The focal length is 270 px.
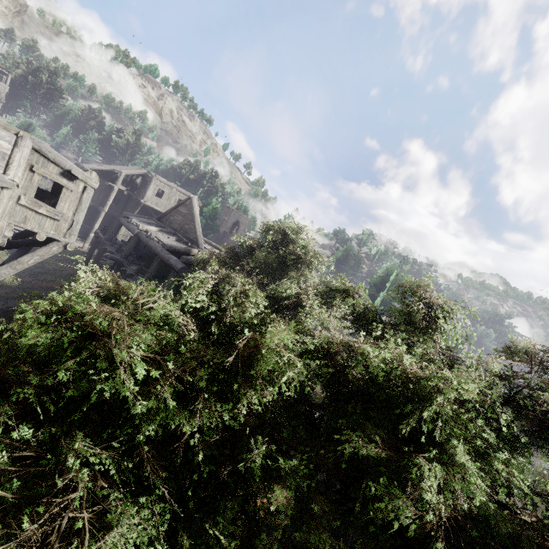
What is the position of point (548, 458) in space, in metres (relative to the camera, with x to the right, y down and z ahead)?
(4.77, 3.20, 4.78)

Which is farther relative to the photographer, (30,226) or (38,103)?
(38,103)

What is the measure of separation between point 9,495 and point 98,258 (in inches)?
915

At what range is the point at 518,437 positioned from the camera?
513cm

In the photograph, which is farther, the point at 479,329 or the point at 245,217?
the point at 479,329

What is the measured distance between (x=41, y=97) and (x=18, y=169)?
79.5 meters

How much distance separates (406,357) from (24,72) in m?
97.7

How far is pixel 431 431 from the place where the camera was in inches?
157

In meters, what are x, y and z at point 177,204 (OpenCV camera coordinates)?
(-7.65, -5.54, 21.77)

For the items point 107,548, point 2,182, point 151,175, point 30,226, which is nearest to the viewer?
point 107,548

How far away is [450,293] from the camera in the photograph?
72500 millimetres

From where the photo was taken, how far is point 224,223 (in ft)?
171

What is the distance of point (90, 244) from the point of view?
30.7 meters

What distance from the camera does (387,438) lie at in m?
3.78

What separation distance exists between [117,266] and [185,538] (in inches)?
738

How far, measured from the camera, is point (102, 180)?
2958 centimetres

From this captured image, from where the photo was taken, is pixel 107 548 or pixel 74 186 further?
pixel 74 186

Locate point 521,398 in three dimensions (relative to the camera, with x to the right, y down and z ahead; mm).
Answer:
(5124, 2566, 5684)

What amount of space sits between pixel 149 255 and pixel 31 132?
45.3 meters

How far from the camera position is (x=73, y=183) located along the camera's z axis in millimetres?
10773

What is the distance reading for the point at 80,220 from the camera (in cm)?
1129

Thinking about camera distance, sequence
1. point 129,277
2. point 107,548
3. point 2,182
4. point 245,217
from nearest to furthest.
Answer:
point 107,548 < point 2,182 < point 129,277 < point 245,217

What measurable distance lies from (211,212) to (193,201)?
674 inches
